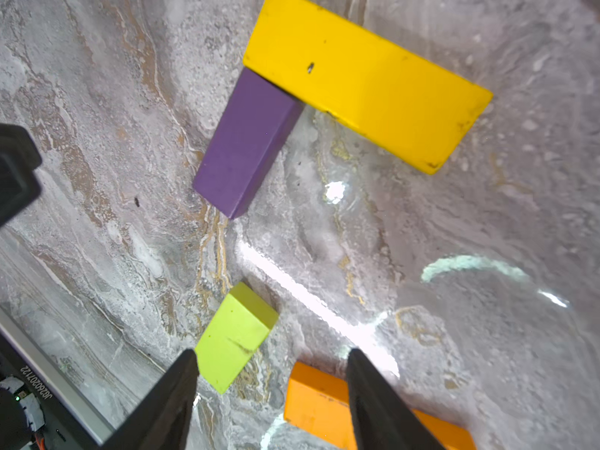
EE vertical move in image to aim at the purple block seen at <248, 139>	up
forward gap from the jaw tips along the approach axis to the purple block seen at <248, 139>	0.06 m
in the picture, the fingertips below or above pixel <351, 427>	above
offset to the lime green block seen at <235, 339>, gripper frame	left: 0.02 m, down: 0.03 m, forward: 0.04 m
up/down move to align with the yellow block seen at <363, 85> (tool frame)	up: 0.09 m
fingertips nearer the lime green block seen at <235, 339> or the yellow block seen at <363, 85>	the lime green block
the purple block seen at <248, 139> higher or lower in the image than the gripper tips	higher
